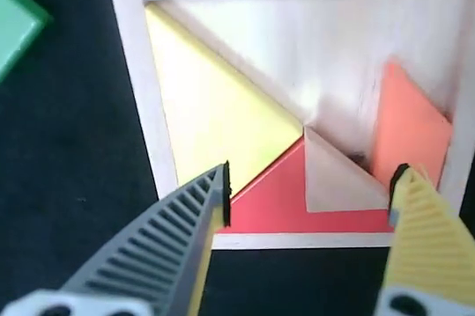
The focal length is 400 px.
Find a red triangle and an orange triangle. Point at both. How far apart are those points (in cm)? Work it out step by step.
Red triangle: pixel (273, 204), depth ≈ 17.3 cm
Orange triangle: pixel (410, 129), depth ≈ 15.6 cm
Difference across the image ≈ 6.2 cm
Depth difference = 17.3 - 15.6 = 1.7 cm
Straight-line distance = √(difference across the image² + depth difference²) = √(6.2² + 1.7²) = 6.4 cm
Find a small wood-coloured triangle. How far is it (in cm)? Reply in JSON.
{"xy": [335, 178], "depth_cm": 16.6}
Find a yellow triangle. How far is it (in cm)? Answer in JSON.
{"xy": [211, 112], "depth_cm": 15.8}
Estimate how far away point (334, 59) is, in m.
0.148
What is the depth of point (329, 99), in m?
0.155
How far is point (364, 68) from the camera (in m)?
0.150
